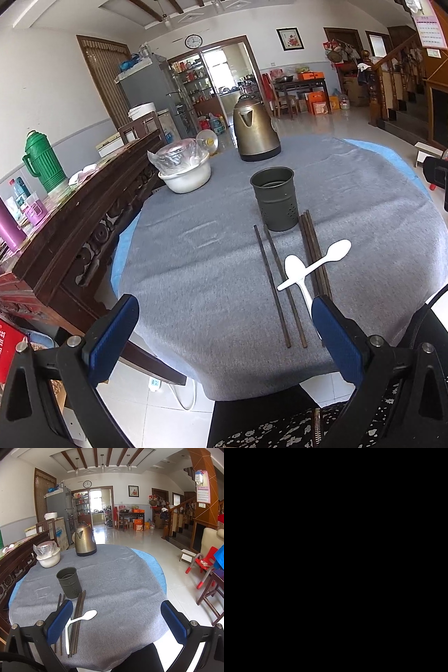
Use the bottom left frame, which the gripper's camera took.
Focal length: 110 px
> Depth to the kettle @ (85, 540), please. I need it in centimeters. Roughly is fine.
68 centimeters
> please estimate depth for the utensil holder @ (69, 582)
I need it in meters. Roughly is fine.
0.36 meters
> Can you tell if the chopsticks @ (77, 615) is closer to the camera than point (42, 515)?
yes
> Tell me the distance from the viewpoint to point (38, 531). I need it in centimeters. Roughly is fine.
145 centimeters
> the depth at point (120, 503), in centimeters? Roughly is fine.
413 centimeters
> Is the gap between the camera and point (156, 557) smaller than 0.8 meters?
no
